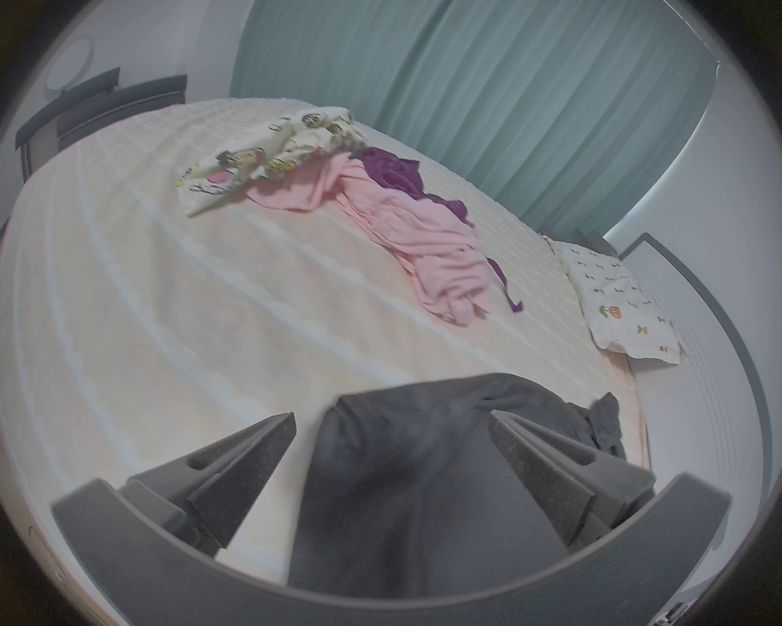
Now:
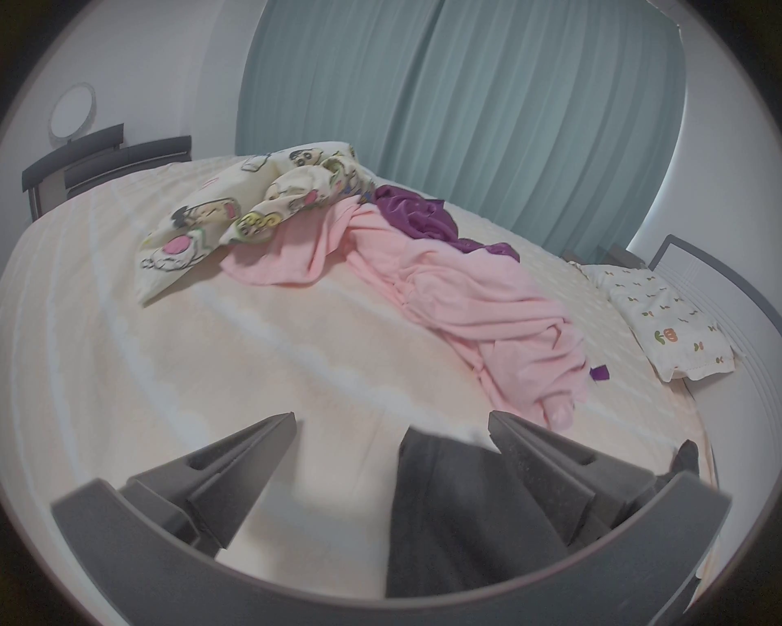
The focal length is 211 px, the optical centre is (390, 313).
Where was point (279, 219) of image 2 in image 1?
[293, 165]
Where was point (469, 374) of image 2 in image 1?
[407, 278]
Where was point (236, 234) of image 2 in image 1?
[263, 173]
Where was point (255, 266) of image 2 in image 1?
[272, 196]
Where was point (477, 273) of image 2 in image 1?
[419, 213]
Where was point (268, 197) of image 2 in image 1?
[286, 149]
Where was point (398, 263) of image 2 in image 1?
[371, 203]
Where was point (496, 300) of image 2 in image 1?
[427, 230]
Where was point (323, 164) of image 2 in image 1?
[326, 127]
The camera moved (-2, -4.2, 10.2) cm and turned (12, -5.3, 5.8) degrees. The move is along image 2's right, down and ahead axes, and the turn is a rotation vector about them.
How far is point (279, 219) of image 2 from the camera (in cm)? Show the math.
Same point in image 1: (293, 165)
Lens distortion: too large to triangulate
Estimated depth: about 16.1 cm
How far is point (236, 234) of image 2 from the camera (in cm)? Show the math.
Same point in image 1: (263, 173)
Lens distortion: too large to triangulate
Estimated depth: about 14.4 cm
